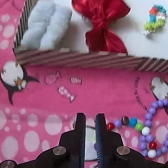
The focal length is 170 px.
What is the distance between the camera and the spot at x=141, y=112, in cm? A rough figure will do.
Approximately 19 centimetres
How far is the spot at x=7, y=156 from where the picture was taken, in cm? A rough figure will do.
Approximately 15 centimetres
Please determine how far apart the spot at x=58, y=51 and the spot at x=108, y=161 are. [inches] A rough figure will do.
Approximately 5 inches
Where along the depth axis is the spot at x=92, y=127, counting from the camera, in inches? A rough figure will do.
Approximately 7 inches
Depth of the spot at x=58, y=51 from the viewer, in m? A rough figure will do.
Approximately 0.17 metres
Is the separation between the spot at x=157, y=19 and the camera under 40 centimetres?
Yes
